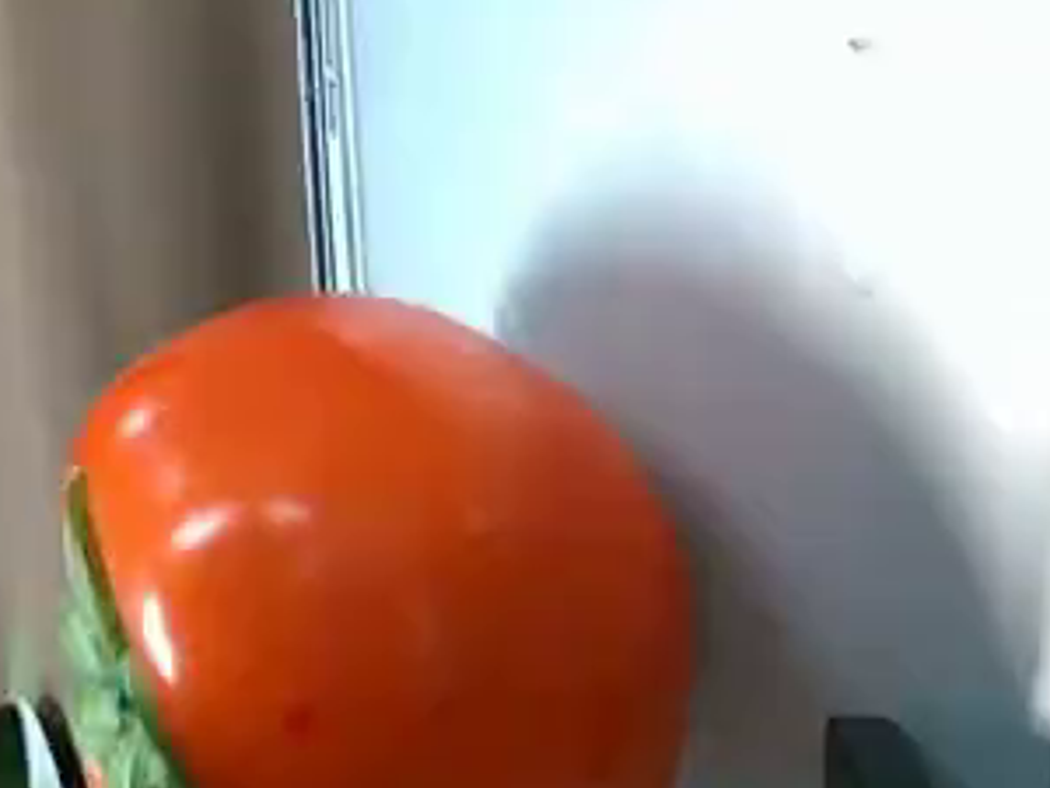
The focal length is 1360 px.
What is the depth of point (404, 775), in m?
0.14
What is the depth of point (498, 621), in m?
0.14
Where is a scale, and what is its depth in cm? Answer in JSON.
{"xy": [792, 106], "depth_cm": 14.2}
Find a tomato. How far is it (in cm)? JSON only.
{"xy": [379, 667], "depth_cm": 13.7}
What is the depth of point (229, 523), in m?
0.14
